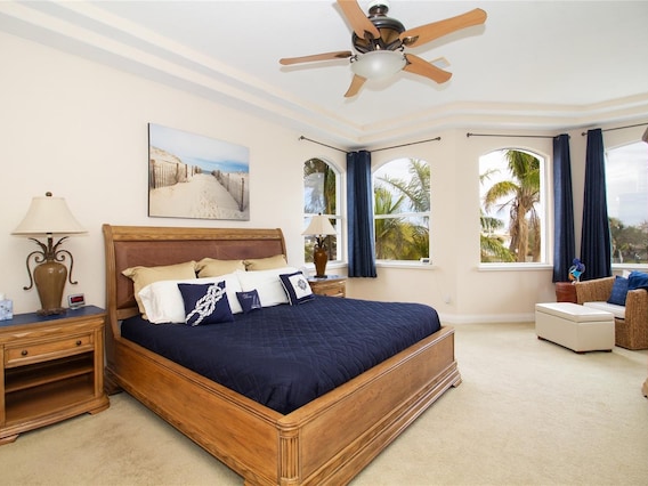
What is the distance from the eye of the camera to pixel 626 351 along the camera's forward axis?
3784 millimetres

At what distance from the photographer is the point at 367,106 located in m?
4.58

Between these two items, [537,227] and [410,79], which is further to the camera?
[537,227]

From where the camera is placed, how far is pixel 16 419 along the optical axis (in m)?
2.16

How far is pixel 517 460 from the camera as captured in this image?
6.39ft

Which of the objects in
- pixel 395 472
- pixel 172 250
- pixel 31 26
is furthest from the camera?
pixel 172 250

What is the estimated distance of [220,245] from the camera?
12.3 ft

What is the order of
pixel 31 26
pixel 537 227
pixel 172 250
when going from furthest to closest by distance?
pixel 537 227 → pixel 172 250 → pixel 31 26

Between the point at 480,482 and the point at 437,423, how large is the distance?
1.85ft

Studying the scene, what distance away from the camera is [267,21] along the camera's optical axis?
8.97 ft

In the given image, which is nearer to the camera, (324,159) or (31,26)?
(31,26)

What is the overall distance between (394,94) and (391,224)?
2.25m

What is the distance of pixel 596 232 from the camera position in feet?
15.6

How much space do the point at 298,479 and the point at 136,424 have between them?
1442mm

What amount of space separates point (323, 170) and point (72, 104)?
11.6 feet

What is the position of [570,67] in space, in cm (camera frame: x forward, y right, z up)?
(363, 254, 181)

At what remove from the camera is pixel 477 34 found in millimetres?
2954

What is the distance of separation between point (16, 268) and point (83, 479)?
5.34 ft

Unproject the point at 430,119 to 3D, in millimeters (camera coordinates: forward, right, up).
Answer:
(4805, 1464, 1703)

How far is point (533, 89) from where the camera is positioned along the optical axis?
415 cm

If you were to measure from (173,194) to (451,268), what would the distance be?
385cm

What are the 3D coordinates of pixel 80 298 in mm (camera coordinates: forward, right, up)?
(2690, -1904, -431)

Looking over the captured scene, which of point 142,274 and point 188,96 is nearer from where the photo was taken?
point 142,274
